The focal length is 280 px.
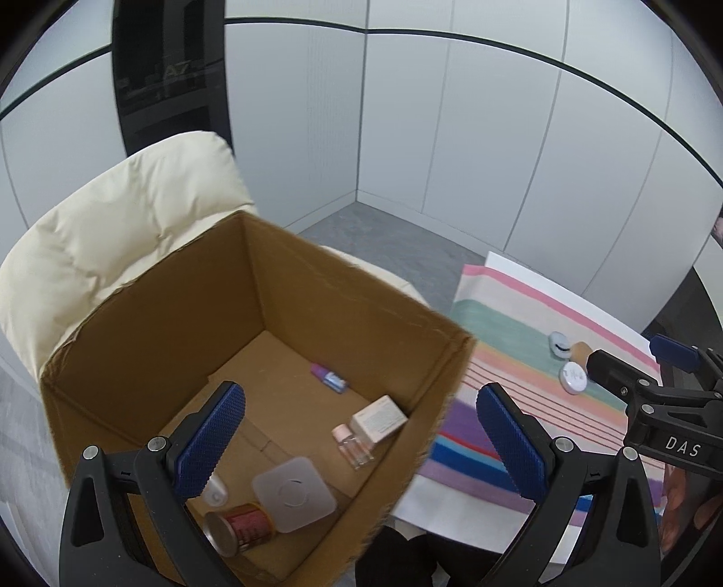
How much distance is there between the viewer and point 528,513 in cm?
22.2

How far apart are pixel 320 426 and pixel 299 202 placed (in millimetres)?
1131

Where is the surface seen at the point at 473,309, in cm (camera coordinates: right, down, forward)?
(19.5, 0.8, 44.5)

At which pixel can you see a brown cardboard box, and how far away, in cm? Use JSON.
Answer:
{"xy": [362, 316], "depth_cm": 26.8}

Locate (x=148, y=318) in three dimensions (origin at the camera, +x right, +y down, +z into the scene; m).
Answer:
(-0.219, 0.014, 0.228)

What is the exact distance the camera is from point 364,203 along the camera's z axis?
5.209 feet

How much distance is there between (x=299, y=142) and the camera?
1.03m

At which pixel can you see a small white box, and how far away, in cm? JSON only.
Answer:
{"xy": [379, 418], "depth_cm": 30.6}

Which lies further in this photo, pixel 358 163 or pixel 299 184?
pixel 358 163

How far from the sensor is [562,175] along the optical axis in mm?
810

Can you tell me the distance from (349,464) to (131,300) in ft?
1.02

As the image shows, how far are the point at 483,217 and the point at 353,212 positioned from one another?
2.344 feet

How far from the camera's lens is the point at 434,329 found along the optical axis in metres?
0.22

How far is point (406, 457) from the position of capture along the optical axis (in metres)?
0.17

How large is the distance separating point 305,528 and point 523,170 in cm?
130.7

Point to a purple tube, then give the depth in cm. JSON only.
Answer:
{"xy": [329, 377], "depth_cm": 37.7}

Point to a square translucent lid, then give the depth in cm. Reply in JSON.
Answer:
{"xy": [294, 492], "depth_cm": 25.3}

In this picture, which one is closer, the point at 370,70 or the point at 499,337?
the point at 499,337

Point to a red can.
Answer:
(240,531)

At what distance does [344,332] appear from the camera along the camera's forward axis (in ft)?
1.00

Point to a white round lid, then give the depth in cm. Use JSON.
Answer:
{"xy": [573, 378], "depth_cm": 33.6}

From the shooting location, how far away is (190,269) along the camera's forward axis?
256 millimetres

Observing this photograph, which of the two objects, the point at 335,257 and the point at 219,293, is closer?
the point at 335,257
